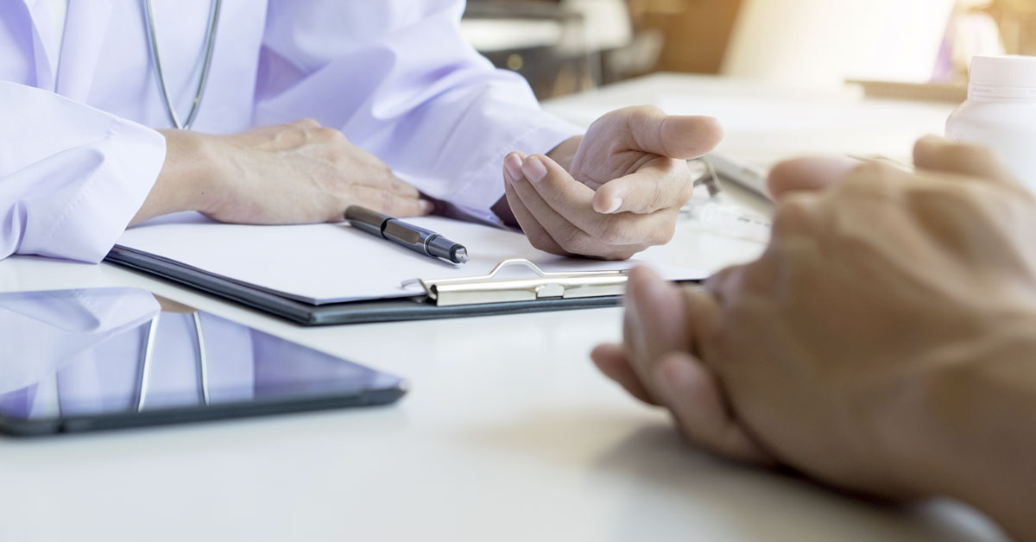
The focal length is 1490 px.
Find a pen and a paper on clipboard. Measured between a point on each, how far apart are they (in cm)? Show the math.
Pen: at (405, 234), depth ~ 82.8 cm
Paper on clipboard: at (345, 258), depth ~ 79.8 cm
Gap in the image plane ~ 3.3 cm
Depth gap = 82.8 - 79.8 = 3.0 cm
Straight-line distance = sqrt(gap in the image plane**2 + depth gap**2) = sqrt(3.3**2 + 3.0**2) = 4.5 cm
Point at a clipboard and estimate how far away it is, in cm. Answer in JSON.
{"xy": [407, 308], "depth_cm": 70.5}
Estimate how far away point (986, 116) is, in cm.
78.3
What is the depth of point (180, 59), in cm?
108.6
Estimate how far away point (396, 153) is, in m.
1.16
